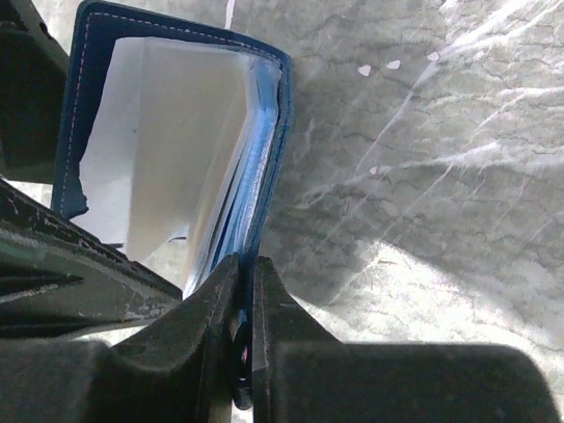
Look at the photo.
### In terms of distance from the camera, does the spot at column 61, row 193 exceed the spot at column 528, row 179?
yes

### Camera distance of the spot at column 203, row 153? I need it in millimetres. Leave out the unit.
172

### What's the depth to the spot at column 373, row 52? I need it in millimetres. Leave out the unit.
157

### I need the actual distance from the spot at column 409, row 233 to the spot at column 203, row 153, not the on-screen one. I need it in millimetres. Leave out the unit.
82

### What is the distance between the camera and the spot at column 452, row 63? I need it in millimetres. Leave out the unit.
142

